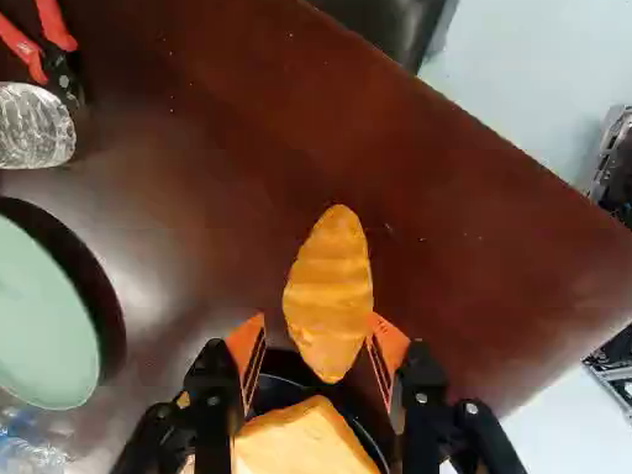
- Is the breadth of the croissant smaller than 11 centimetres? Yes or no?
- yes
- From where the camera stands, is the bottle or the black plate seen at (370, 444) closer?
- The bottle, it seems.
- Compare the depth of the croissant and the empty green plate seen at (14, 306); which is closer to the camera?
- The closer one is the croissant.
